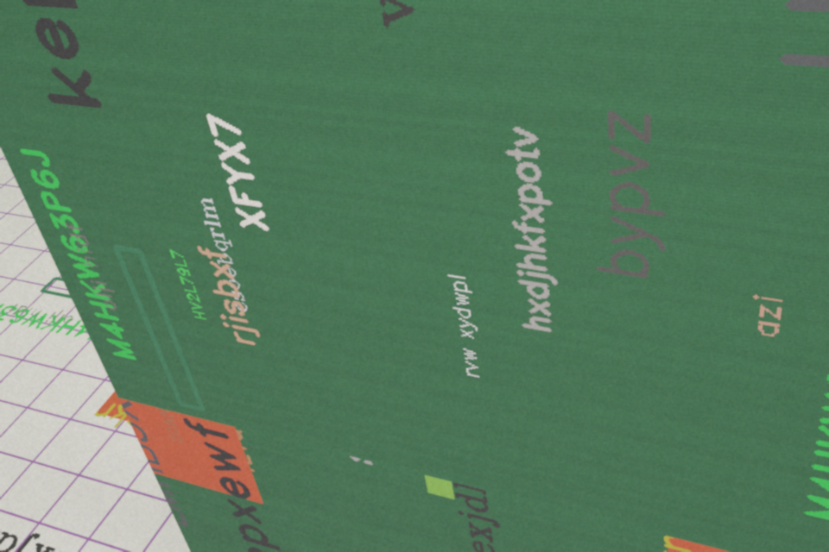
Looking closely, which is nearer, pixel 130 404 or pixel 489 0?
pixel 489 0

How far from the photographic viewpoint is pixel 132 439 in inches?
15.99

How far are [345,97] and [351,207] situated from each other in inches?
0.99

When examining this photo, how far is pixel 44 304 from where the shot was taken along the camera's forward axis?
48.8 cm

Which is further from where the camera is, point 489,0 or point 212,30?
point 212,30

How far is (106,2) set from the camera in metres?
0.186

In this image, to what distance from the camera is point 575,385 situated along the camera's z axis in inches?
7.91

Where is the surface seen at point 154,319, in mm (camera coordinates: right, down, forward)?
(-66, 11, 248)

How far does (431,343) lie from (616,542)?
0.067 meters

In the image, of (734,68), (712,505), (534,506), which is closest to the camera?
(734,68)

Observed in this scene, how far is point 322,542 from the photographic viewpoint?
286 mm

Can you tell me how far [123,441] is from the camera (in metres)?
0.406

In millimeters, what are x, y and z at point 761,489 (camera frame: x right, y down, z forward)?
(70, 43, 198)

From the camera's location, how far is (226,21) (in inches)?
6.99

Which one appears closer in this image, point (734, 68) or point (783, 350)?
point (734, 68)

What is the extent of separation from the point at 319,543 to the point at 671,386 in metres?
0.137

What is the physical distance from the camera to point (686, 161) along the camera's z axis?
0.158 m

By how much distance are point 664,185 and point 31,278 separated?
1.378 feet

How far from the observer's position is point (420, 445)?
0.236 m

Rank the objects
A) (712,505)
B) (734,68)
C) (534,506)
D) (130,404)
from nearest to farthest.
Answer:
(734,68) < (712,505) < (534,506) < (130,404)

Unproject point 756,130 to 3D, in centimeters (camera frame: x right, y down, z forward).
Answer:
(5.2, -2.2, 14.9)

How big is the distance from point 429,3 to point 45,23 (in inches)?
3.38

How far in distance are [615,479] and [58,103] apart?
14.5cm
